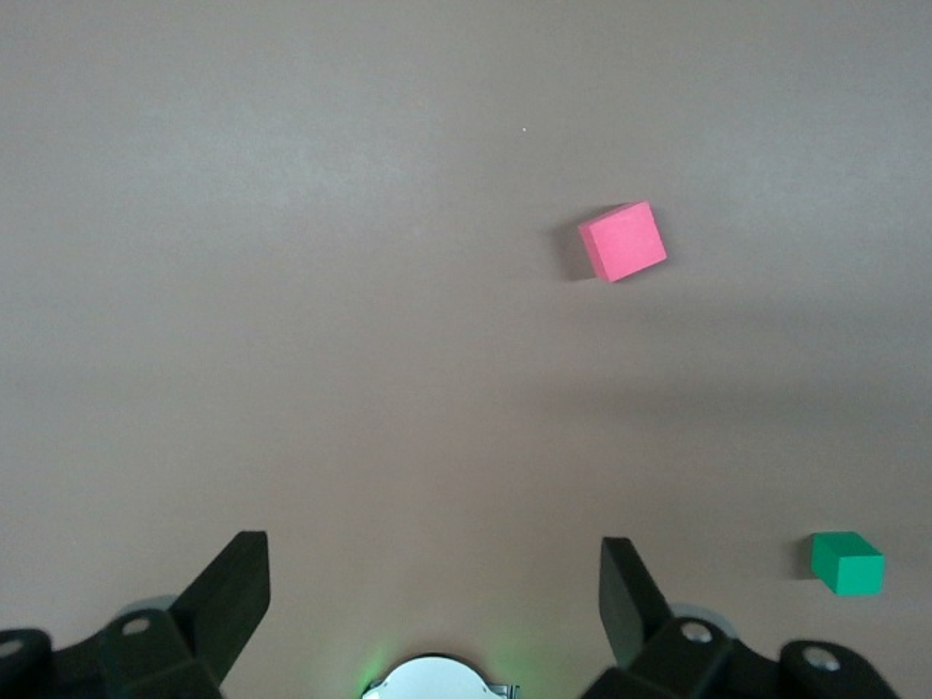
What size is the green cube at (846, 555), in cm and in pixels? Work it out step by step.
Physical span ≈ 7.2 cm
Edges: (846, 532), (846, 596)
Span in the image = 596 - 532 = 64 px
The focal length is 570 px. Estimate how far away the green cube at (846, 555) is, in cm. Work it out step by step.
Depth = focal length · physical span / span in the image = 570 · 7.2 / 64 = 64.1 cm
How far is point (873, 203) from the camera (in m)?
0.58
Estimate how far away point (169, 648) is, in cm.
9.8
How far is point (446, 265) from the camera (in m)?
0.60
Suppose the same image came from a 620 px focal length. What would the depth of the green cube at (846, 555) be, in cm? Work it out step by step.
Depth = focal length · physical span / span in the image = 620 · 7.2 / 64 = 69.8 cm
